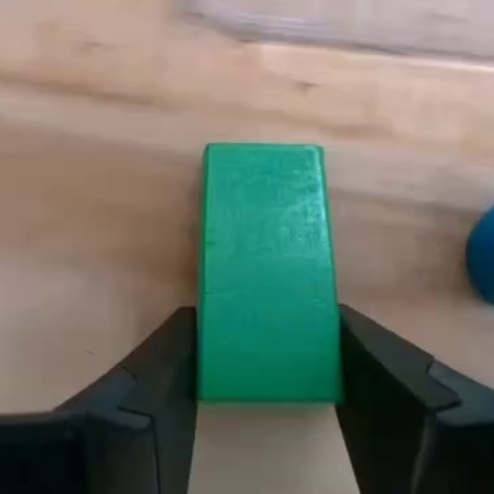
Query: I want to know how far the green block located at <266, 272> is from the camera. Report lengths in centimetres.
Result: ~9.8 centimetres
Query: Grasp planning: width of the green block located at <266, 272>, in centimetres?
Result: ~2.9 centimetres
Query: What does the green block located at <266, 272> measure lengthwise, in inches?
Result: ~2.3 inches
